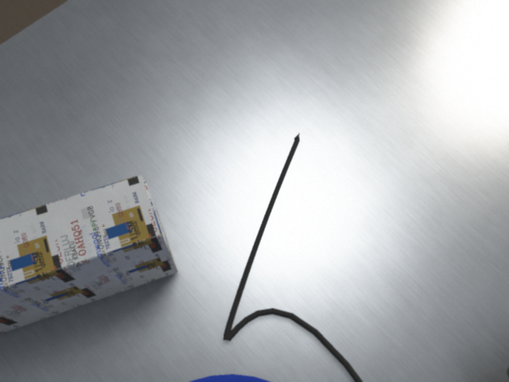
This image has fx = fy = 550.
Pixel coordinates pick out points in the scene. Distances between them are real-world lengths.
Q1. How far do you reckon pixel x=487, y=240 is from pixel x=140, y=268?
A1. approx. 0.260 metres

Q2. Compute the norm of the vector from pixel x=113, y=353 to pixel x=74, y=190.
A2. approx. 0.126 metres

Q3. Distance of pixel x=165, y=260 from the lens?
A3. approx. 0.357 metres

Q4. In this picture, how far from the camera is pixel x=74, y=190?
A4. approx. 0.417 metres

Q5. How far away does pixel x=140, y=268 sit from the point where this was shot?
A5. approx. 0.353 metres

